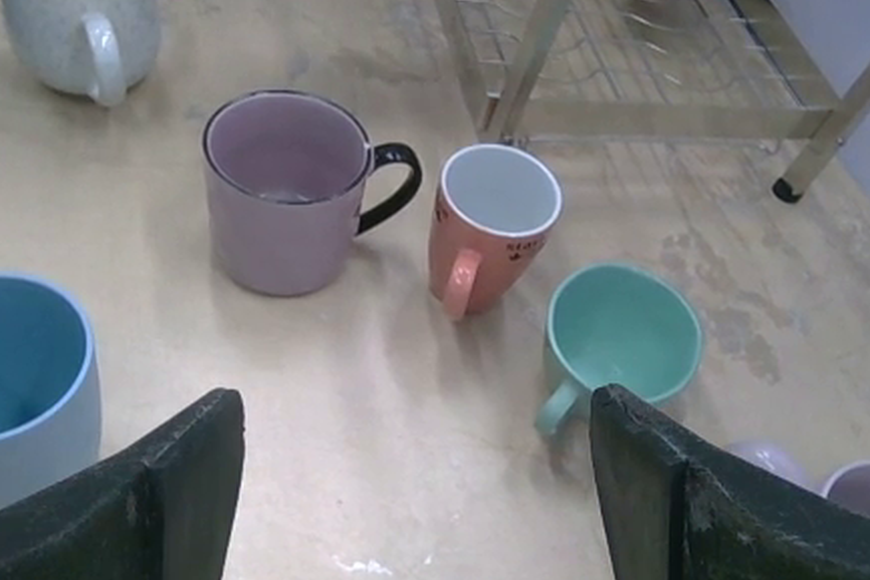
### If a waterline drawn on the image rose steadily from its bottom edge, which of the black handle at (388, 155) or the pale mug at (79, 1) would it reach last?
The pale mug.

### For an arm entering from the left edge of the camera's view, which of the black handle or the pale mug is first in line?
The pale mug.

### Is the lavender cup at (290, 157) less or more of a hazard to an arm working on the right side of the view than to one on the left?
Less.

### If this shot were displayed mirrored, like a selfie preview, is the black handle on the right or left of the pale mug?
Left.

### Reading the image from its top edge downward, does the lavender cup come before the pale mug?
No.

